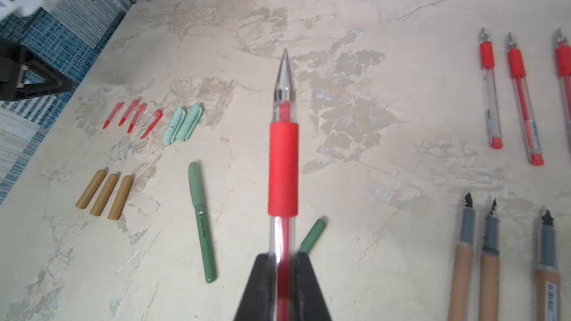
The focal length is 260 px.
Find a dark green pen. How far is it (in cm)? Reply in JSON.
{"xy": [195, 174], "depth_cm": 34.1}
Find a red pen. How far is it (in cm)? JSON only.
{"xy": [117, 108], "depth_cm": 49.3}
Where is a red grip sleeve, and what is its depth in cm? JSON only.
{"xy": [283, 130], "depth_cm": 9.3}
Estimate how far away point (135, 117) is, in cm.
45.7
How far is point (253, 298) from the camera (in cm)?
7.2
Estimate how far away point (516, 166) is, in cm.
23.1
